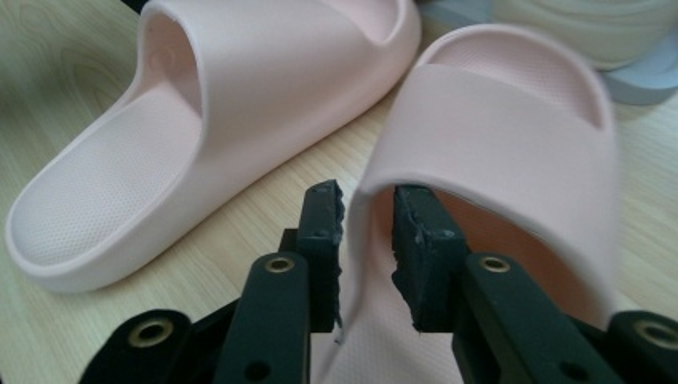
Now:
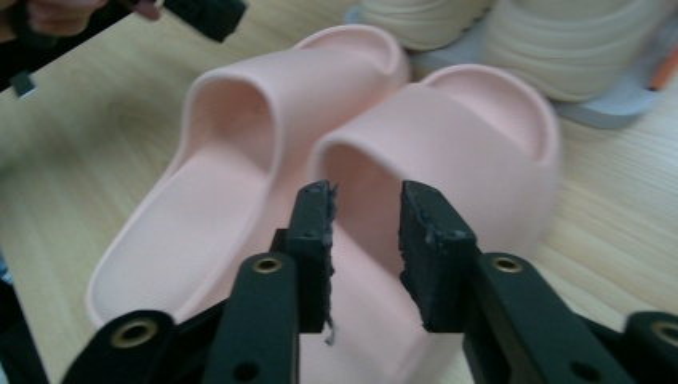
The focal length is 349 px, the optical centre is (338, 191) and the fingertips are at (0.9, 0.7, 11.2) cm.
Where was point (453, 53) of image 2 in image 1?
[463, 4]
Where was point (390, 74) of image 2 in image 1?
[387, 45]
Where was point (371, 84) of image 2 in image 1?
[350, 53]
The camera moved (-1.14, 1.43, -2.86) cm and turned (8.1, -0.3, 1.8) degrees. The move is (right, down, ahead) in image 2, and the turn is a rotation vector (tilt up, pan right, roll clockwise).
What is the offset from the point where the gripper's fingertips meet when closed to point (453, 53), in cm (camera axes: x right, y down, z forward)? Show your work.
Match in image 1: (463, 4)
Lens distortion: small
With the camera's turn undone = (463, 4) rotated by (-8.1, 0.3, -1.8) degrees = (452, 60)
Shift in y = 60 - 53 = 7 px, too small to triangulate
Depth by eye ≈ 26.2 cm
Right of the camera = (x - centre x) × depth / focal length = (453 - 338) × 26.2 / 349 = 8.6 cm
Down from the camera = (y - centre y) × depth / focal length = (53 - 191) × 26.2 / 349 = -10.4 cm
Offset = (right, down, depth) - fingertips = (8.6, -10.4, 26.2) - (0.9, 0.7, 11.2) = (7.7, -11.1, 15.0) cm
If I closed now, would that point be between the fingertips? no
